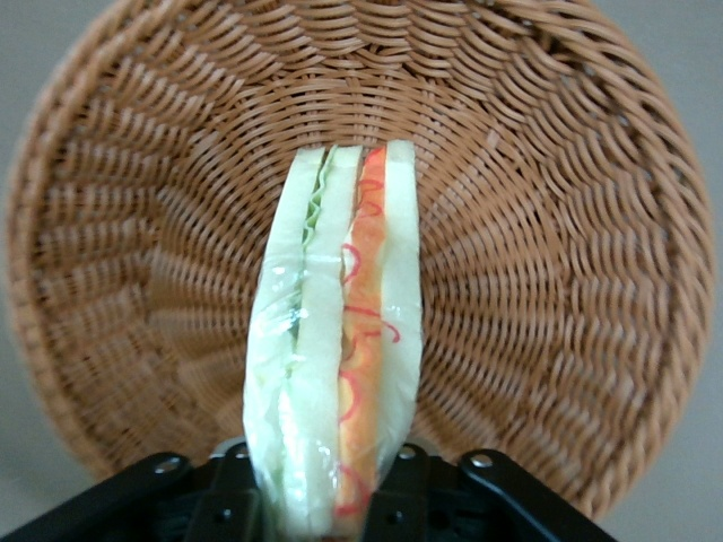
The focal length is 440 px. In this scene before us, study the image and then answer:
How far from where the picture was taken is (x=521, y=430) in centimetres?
22.4

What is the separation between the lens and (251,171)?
214 millimetres

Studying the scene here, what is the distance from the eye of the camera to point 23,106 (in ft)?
0.74

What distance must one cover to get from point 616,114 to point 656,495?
0.21 m

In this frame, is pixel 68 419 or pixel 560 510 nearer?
pixel 560 510

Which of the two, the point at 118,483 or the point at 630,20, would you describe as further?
the point at 630,20

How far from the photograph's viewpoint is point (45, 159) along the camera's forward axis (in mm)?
174

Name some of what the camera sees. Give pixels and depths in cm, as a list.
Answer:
- sandwich (338, 339): 11.8 cm
- basket (542, 283): 21.3 cm

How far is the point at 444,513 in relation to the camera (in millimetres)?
105

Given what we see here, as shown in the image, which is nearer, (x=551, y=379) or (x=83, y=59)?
(x=83, y=59)

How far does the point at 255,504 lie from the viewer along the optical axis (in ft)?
0.30

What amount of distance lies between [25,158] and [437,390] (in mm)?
212

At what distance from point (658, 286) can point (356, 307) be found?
133 mm

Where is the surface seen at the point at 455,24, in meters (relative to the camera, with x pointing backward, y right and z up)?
(-0.172, 0.036, 0.100)

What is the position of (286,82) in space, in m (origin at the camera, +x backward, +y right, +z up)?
(-0.200, -0.036, 0.089)

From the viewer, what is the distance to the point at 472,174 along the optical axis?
0.21 meters

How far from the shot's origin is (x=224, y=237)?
22.1cm

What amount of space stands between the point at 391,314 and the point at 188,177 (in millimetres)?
143
